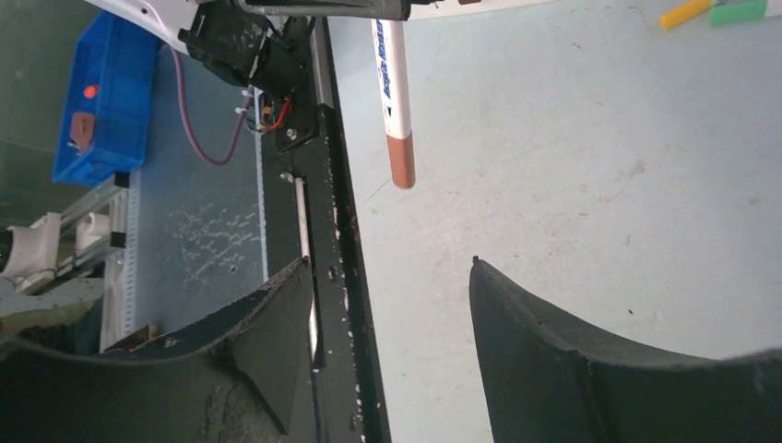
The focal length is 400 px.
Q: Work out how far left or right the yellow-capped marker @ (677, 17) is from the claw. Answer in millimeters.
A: right 218mm
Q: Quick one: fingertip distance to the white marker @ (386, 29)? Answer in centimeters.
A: approx. 9.3cm
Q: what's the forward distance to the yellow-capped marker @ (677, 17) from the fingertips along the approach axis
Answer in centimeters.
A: approx. 22.7cm
